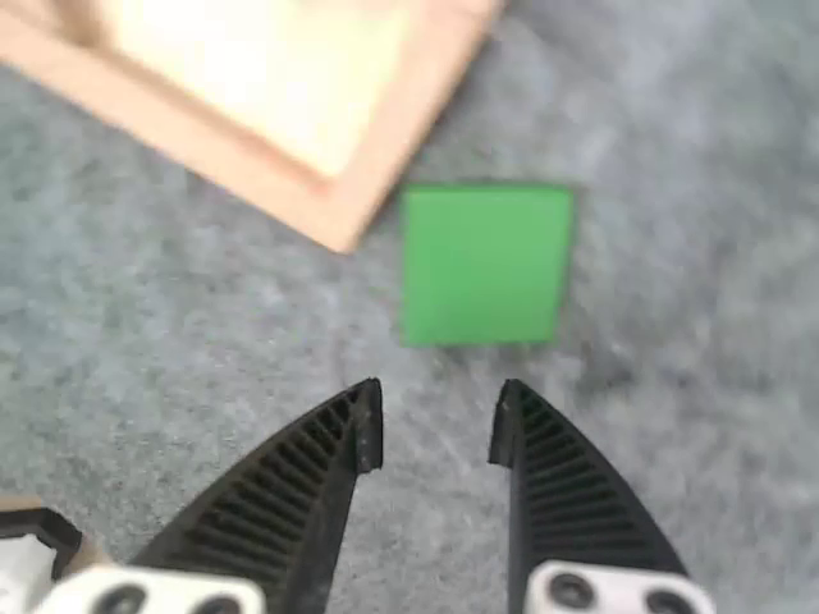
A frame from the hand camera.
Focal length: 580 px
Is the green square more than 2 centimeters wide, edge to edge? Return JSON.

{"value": true}

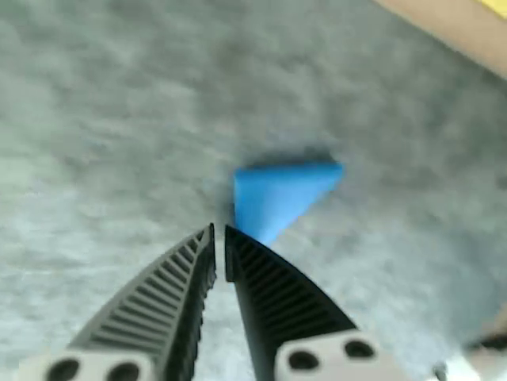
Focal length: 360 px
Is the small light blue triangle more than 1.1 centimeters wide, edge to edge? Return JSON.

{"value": true}

